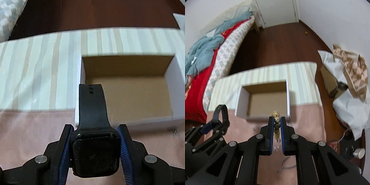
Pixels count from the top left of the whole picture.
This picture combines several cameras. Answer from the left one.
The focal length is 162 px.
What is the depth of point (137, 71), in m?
0.316
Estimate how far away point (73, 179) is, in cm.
24.3
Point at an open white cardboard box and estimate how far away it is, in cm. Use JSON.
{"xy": [183, 81], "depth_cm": 24.4}
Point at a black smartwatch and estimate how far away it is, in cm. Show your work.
Pixel: (95, 153)
Opposite edges: (74, 131), (116, 131)
Size in the image = 116 - 74 = 42 px
True size ≈ 2.7 cm
Distance = focal length · true size / size in the image = 162 · 2.7 / 42 = 10.4 cm
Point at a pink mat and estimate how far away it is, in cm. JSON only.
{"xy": [9, 139], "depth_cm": 27.5}
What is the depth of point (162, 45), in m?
0.371
